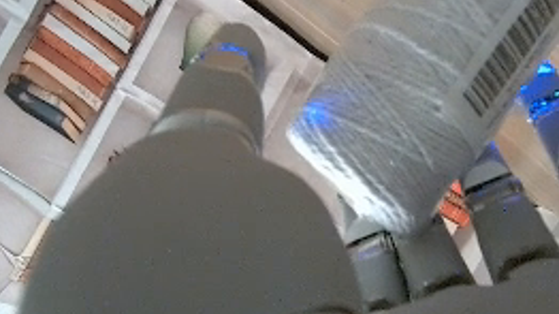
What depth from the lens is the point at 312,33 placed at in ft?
2.06

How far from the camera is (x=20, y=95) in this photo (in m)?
0.72

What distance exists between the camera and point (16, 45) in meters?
0.71

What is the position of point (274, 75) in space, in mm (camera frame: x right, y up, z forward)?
(-4, 110, 712)

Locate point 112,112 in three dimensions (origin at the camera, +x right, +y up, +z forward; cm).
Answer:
(-23.4, 5.7, 70.3)

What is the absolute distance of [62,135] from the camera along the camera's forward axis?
716 mm

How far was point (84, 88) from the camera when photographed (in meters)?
0.71

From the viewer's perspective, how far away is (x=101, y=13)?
698 mm

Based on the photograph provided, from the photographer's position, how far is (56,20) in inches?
27.77

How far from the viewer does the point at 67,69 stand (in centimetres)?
70.9
